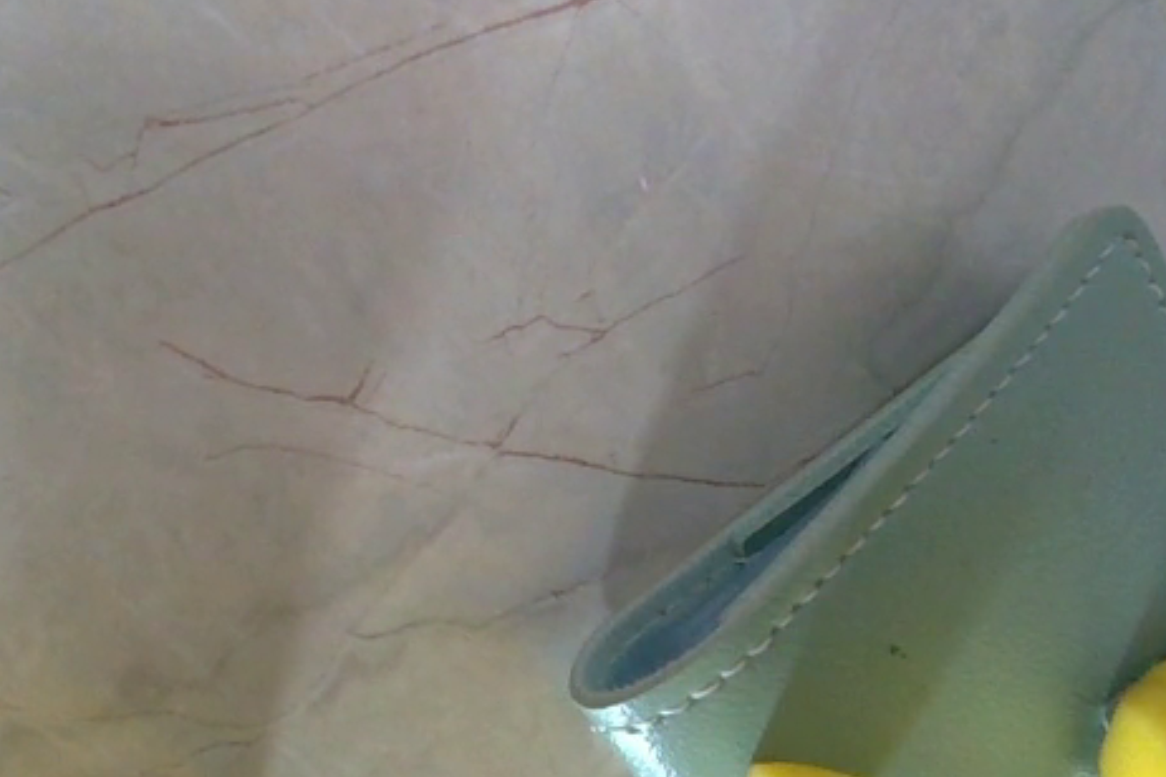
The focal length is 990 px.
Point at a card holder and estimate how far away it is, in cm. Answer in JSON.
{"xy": [922, 621], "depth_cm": 9.1}
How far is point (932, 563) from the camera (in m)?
0.091
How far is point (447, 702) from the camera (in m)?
0.097
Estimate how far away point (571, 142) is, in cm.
8.8
